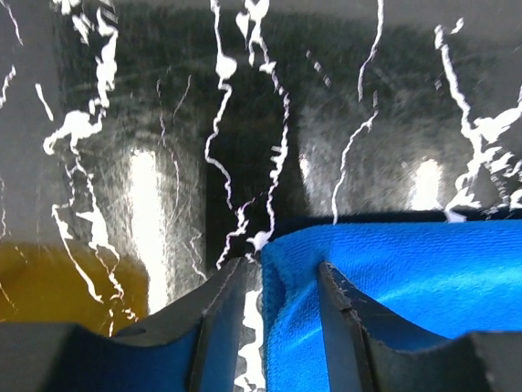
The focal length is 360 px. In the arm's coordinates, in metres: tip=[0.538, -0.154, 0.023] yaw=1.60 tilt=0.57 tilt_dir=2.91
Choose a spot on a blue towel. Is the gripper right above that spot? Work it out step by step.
Blue towel: pixel (455, 279)
Going straight down, the gripper lands at: (281, 268)
Offset right in the image ~ 0.078 m
Offset up in the image ~ -0.007 m
Image right, in the arm's axes = (cos(yaw), sin(yaw)) = (cos(1.60), sin(1.60)) = (-0.029, 1.000)
Image up, in the arm's axes = (-sin(yaw), cos(yaw)) = (-1.000, -0.029)
Move = offset right * image right + offset up * image up = 0.078 * (-0.029, 1.000) + (-0.007) * (-1.000, -0.029) = (0.005, 0.078) m
Target = tip + move = (0.538, -0.154) + (0.005, 0.078) = (0.543, -0.076) m
Distance to move = sqrt(0.005**2 + 0.078**2) = 0.078 m
Lined up (within 0.02 m)? 0.078 >= 0.02, so no
